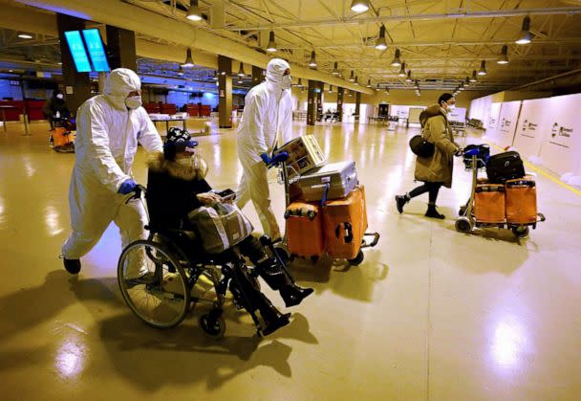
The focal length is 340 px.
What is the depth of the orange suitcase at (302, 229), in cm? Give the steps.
Endpoints: (304, 202), (304, 257)
Actual size: about 39.6 cm
Apparent size = 257 - 202 = 55 px
Distance from the camera = focal length * actual size / apparent size = 340 * 39.6 / 55 = 244.8 cm
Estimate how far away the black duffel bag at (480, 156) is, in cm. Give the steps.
Endpoints: (462, 156), (490, 156)
Actual size: about 28.2 cm
Apparent size = 490 - 462 = 28 px
Distance from the camera = focal length * actual size / apparent size = 340 * 28.2 / 28 = 342.4 cm
